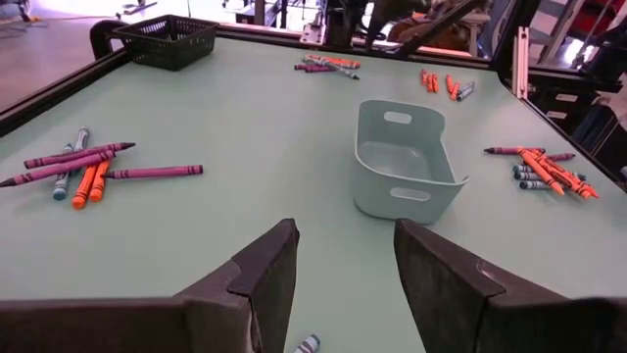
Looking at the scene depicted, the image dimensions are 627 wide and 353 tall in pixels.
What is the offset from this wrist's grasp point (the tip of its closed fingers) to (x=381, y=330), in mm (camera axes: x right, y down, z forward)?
(34, 84, 106)

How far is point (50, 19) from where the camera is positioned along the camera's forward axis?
3.00 m

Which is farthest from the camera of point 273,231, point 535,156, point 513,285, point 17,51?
point 17,51

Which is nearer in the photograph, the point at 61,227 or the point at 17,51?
the point at 61,227

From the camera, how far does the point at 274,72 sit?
580 mm

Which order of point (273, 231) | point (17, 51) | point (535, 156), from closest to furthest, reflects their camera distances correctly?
point (273, 231), point (535, 156), point (17, 51)

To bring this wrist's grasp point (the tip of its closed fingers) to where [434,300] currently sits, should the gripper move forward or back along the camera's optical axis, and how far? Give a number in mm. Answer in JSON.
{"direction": "back", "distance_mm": 32}

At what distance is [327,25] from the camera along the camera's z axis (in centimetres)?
66.9

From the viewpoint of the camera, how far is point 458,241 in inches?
11.51

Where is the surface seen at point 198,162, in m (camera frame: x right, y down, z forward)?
(-0.128, -0.018, 0.343)

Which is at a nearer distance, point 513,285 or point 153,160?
point 513,285

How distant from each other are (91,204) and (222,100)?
0.24m

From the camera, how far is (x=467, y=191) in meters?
0.36

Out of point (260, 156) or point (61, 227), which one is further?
point (260, 156)

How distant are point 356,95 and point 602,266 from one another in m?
0.38

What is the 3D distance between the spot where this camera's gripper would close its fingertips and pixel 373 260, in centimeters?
16.6

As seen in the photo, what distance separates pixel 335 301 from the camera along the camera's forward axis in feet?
0.75

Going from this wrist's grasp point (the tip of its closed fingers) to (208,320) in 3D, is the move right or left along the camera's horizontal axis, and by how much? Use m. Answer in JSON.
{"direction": "left", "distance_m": 0.024}

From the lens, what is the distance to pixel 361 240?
0.922 feet

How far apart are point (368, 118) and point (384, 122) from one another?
0.068 feet

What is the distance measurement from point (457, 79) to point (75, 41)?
321.7cm

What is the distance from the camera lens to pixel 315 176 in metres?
0.35

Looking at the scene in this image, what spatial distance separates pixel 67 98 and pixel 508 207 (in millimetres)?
571

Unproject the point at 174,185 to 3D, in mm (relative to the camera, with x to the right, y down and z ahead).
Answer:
(-138, 6, 309)

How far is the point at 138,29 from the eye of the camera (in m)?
0.56

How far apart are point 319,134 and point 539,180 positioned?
27.3cm

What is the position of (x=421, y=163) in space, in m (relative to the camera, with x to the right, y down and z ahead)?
(0.128, -0.019, 0.384)
